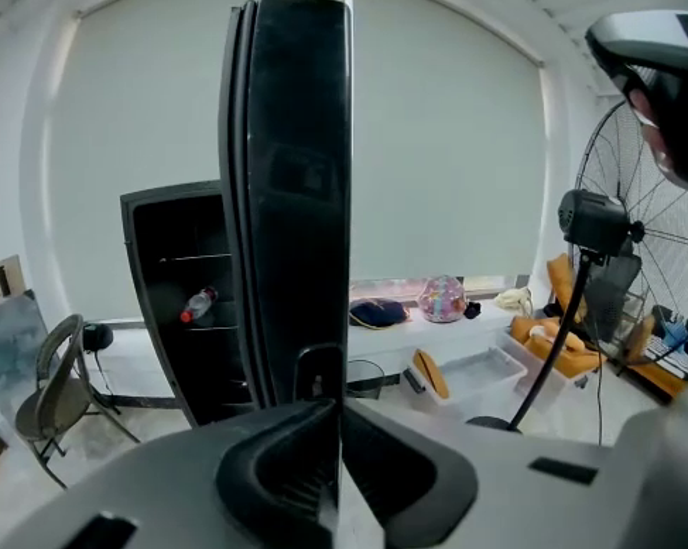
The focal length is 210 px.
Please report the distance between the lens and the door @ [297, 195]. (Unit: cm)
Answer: That's 8.9 centimeters.
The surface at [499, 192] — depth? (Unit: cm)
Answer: Estimated at 124.8 centimeters.
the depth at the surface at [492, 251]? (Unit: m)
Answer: Depth: 1.355 meters.
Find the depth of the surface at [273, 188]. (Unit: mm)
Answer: 88 millimeters.
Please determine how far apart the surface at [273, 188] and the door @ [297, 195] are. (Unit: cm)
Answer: Straight line: 1.1 centimeters.
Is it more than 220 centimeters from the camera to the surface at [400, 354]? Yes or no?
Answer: no
